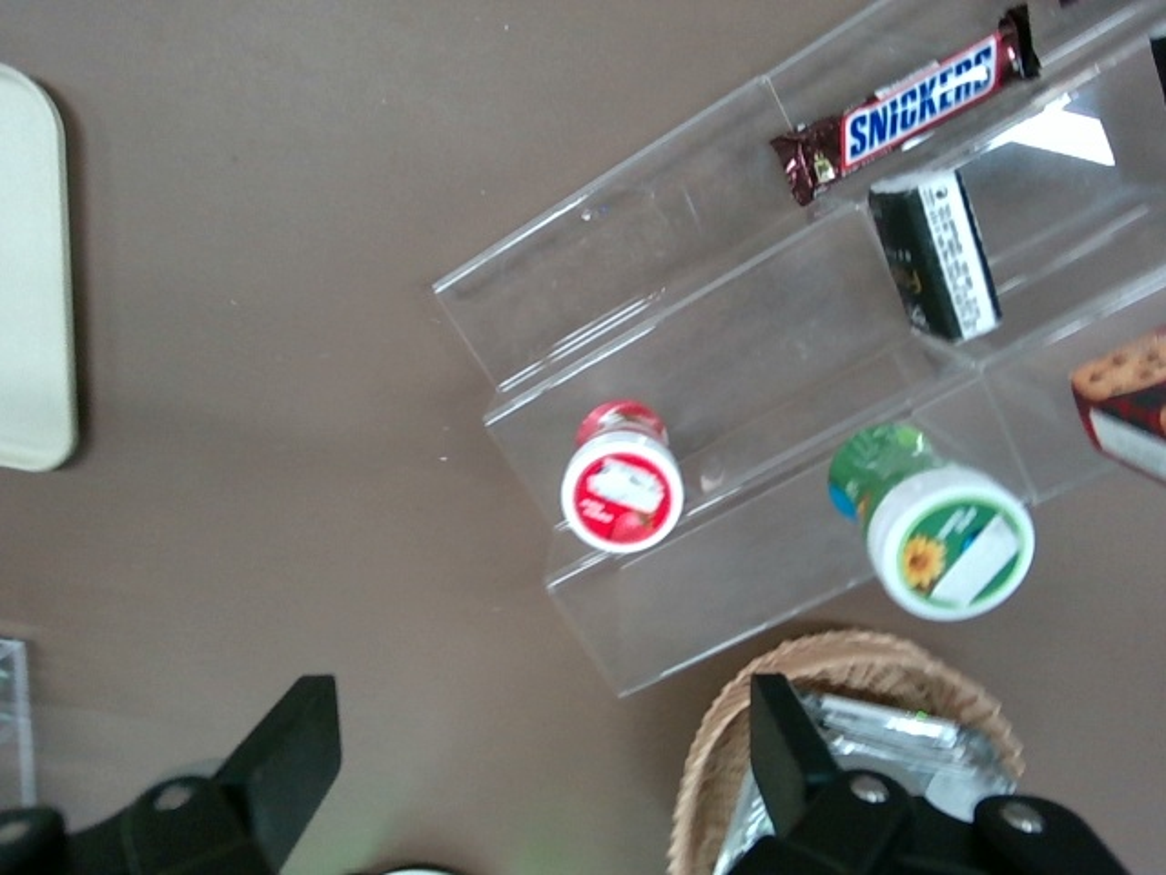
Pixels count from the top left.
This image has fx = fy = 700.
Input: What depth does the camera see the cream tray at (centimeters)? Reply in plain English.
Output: 47.0 centimetres from the camera.
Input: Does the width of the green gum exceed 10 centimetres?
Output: nope
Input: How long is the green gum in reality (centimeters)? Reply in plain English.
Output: I'd say 9.2 centimetres.
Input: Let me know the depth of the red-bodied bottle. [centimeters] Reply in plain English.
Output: 31.9 centimetres, roughly.
